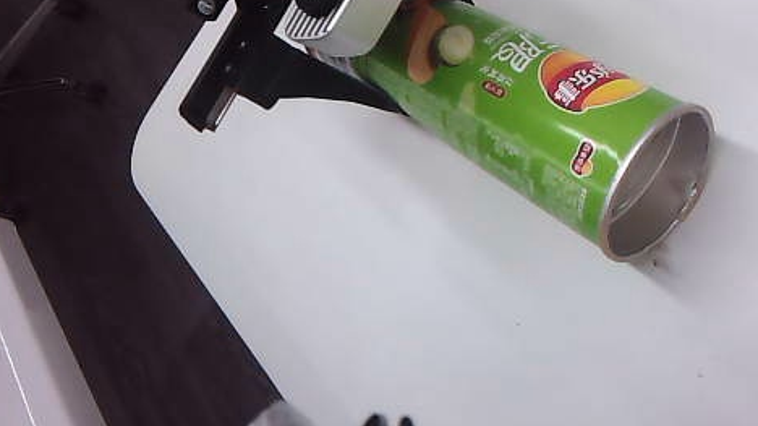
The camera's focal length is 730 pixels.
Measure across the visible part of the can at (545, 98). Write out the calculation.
Actual size ≈ 5.5 cm
Endpoints: (494, 174), (577, 54)
Size in pixels = √((577 - 494)² + (174 - 54)²) = 146 px
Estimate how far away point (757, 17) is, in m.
0.329
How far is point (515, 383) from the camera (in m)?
0.333
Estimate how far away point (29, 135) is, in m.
2.364
